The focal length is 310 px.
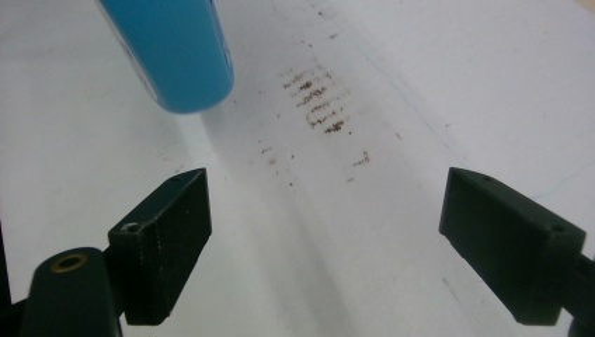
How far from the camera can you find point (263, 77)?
0.832ft

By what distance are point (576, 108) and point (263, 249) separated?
0.256 metres

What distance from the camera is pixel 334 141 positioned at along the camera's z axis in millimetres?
227

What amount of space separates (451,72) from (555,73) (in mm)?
83

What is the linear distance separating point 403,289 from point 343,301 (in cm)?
3.7

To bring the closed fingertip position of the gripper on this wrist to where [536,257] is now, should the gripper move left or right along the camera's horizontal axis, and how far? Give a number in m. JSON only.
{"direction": "right", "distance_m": 0.044}

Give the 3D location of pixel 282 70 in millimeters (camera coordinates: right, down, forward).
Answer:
(-12, -82, 256)

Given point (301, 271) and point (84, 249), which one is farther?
point (301, 271)

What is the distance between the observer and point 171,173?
220 mm

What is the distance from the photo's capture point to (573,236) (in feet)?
0.209

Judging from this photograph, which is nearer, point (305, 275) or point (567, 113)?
point (305, 275)

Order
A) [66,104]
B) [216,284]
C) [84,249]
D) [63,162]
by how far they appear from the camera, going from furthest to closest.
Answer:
[66,104] → [63,162] → [216,284] → [84,249]

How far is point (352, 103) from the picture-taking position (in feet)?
0.787

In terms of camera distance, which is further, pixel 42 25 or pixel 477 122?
pixel 42 25

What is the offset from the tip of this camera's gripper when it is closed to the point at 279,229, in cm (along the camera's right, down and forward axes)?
(-2.0, 3.4, 8.8)

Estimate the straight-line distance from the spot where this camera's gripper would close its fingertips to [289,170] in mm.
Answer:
106

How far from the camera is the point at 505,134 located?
0.225 meters

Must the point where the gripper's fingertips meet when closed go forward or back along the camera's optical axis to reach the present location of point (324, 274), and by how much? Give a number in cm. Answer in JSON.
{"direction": "forward", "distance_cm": 7.6}

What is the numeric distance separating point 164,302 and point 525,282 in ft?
0.274

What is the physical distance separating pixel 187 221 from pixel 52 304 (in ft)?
0.111

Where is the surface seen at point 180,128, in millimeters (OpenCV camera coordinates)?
(-90, -31, 236)

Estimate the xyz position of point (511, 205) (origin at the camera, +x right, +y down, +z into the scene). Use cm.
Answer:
(5.2, 0.9, 7.4)

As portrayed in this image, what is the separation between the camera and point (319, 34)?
0.272 meters

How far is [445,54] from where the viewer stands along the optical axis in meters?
0.258

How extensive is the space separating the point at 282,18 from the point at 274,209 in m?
0.183

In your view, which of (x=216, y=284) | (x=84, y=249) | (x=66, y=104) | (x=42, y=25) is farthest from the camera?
(x=42, y=25)

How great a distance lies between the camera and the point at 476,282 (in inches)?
7.21
